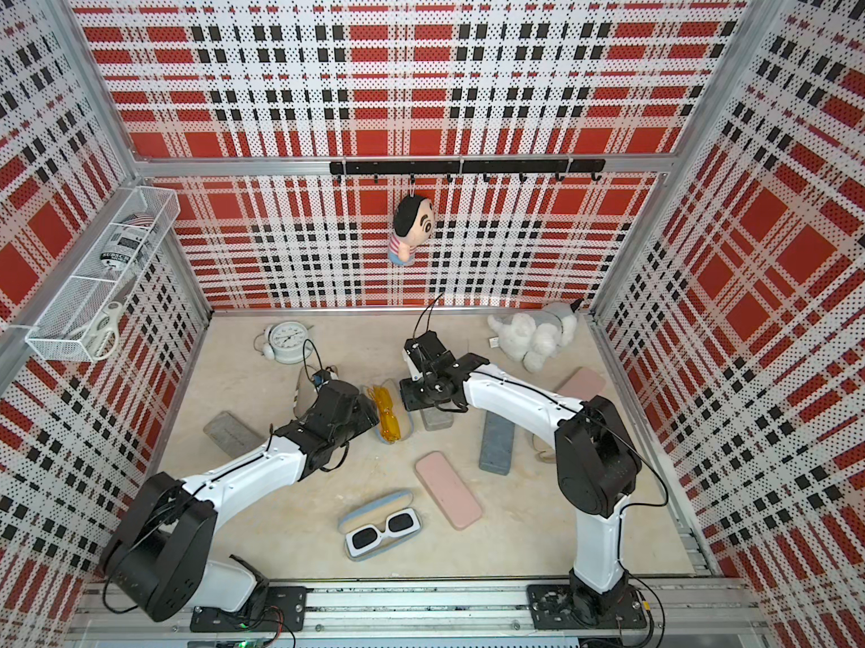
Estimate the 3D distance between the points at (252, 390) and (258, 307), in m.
0.330
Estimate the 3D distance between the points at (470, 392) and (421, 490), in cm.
34.2
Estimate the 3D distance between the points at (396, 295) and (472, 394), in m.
0.674
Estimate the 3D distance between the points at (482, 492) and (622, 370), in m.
0.580
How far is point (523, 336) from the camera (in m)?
1.045
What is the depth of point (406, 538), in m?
0.805
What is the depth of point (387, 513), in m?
0.834
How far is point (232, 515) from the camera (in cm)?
50.6
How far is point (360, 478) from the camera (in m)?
0.915
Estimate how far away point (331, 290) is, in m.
1.257
